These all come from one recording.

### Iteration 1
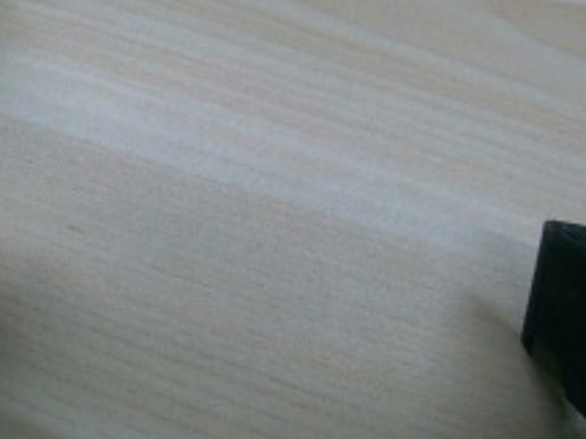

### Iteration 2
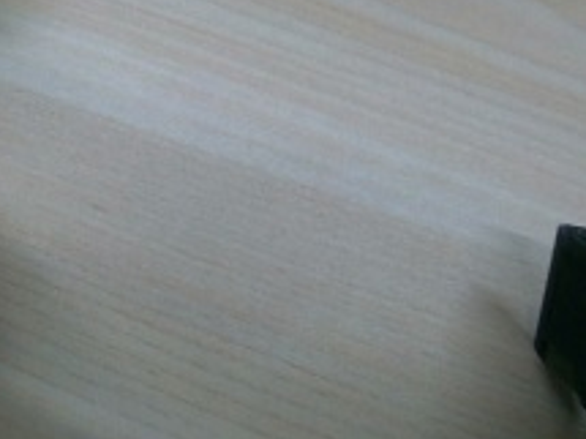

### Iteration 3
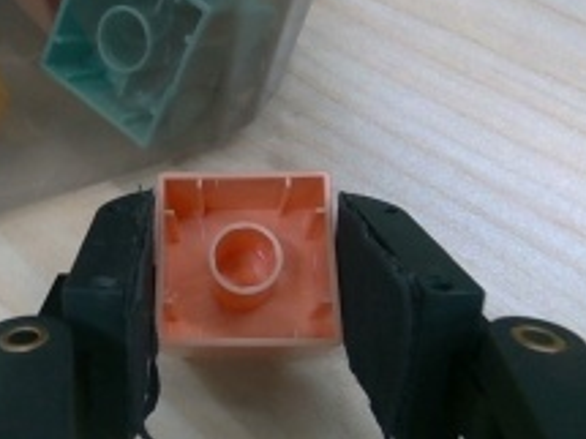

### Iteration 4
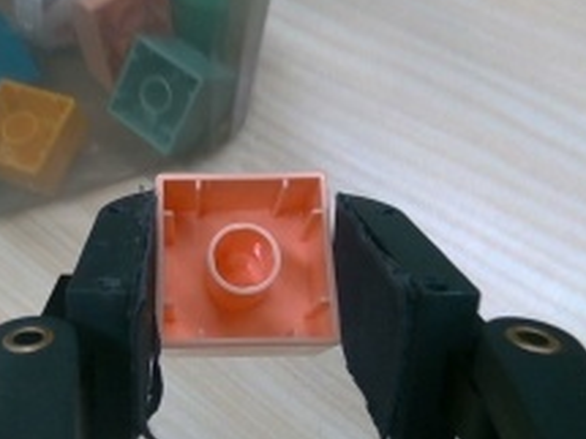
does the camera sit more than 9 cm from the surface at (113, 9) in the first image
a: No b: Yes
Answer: b
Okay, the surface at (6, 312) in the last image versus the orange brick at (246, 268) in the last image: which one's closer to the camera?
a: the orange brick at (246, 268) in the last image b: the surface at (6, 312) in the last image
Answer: a
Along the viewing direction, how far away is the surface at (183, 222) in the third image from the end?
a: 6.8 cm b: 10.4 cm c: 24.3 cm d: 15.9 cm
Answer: b
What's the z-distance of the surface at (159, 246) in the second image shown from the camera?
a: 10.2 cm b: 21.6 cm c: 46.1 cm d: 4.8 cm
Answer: a
